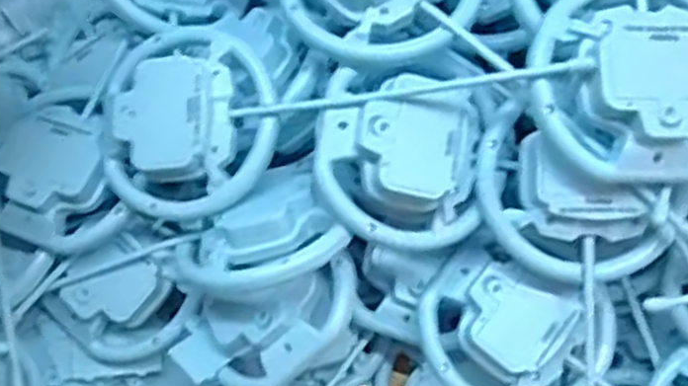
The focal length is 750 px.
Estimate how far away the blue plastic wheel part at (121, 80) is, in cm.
39.7
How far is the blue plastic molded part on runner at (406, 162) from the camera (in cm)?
37.7
